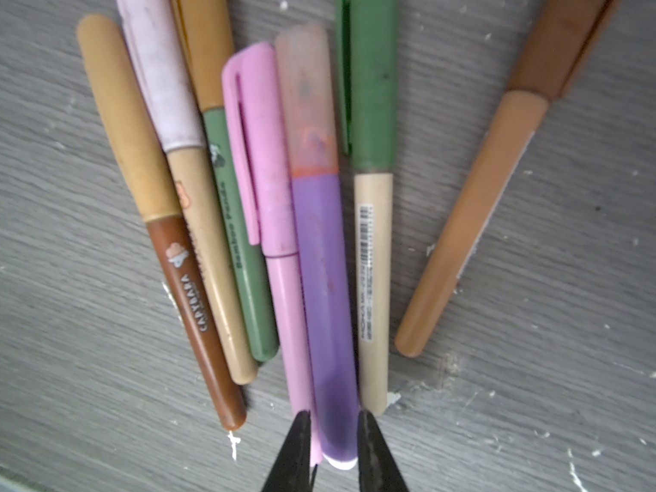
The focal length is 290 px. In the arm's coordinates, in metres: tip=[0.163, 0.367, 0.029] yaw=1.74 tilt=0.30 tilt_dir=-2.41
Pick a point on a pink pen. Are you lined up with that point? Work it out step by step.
Pink pen: pixel (285, 290)
Going straight down, the gripper lands at: (343, 424)
Offset right in the image: about -0.020 m
Offset up in the image: about 0.041 m
Image right, in the arm's axes = (cos(yaw), sin(yaw)) = (cos(1.74), sin(1.74)) = (-0.168, 0.986)
Image up, in the arm's axes = (-sin(yaw), cos(yaw)) = (-0.986, -0.168)
Move = offset right * image right + offset up * image up = -0.020 * (-0.168, 0.986) + 0.041 * (-0.986, -0.168) = (-0.037, -0.027) m
Goal = tip + move = (0.163, 0.367) + (-0.037, -0.027) = (0.126, 0.340) m
Length of the move = sqrt((-0.037)^2 + (-0.027)^2) = 0.046 m
Lined up (within 0.02 m)? 0.046 >= 0.02, so no
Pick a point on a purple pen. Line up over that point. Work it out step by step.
Purple pen: pixel (326, 277)
Going straight down, the gripper lands at: (343, 424)
Offset right in the image: about -0.005 m
Offset up in the image: about 0.047 m
Image right, in the arm's axes = (cos(yaw), sin(yaw)) = (cos(1.74), sin(1.74)) = (-0.168, 0.986)
Image up, in the arm's axes = (-sin(yaw), cos(yaw)) = (-0.986, -0.168)
Move = offset right * image right + offset up * image up = -0.005 * (-0.168, 0.986) + 0.047 * (-0.986, -0.168) = (-0.046, -0.013) m
Goal = tip + move = (0.163, 0.367) + (-0.046, -0.013) = (0.117, 0.354) m
Length of the move = sqrt((-0.046)^2 + (-0.013)^2) = 0.048 m
Lined up before moving (within 0.02 m)? 0.048 >= 0.02, so no
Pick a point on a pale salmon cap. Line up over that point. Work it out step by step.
Pale salmon cap: pixel (305, 98)
Going straight down, the gripper lands at: (343, 424)
Offset right in the image: about -0.012 m
Offset up in the image: about 0.093 m
Image right, in the arm's axes = (cos(yaw), sin(yaw)) = (cos(1.74), sin(1.74)) = (-0.168, 0.986)
Image up, in the arm's axes = (-sin(yaw), cos(yaw)) = (-0.986, -0.168)
Move = offset right * image right + offset up * image up = -0.012 * (-0.168, 0.986) + 0.093 * (-0.986, -0.168) = (-0.090, -0.027) m
Goal = tip + move = (0.163, 0.367) + (-0.090, -0.027) = (0.073, 0.340) m
Length of the move = sqrt((-0.090)^2 + (-0.027)^2) = 0.094 m
Lined up before moving (within 0.02 m)? 0.094 >= 0.02, so no
